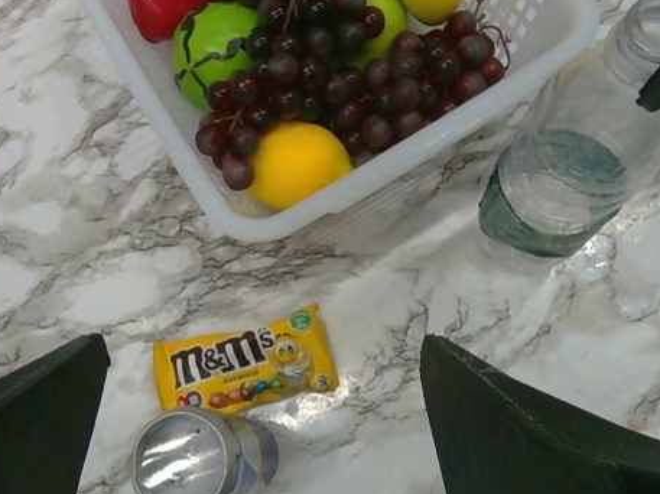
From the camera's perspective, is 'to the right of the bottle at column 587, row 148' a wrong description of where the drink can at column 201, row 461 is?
yes

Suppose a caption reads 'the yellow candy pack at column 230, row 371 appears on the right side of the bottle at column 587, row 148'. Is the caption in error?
yes

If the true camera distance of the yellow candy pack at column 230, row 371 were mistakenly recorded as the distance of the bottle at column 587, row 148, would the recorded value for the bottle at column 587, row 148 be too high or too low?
too high

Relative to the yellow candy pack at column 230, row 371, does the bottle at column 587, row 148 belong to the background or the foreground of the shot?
the foreground

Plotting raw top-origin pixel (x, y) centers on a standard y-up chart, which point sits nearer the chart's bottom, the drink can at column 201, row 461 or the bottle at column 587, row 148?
the bottle

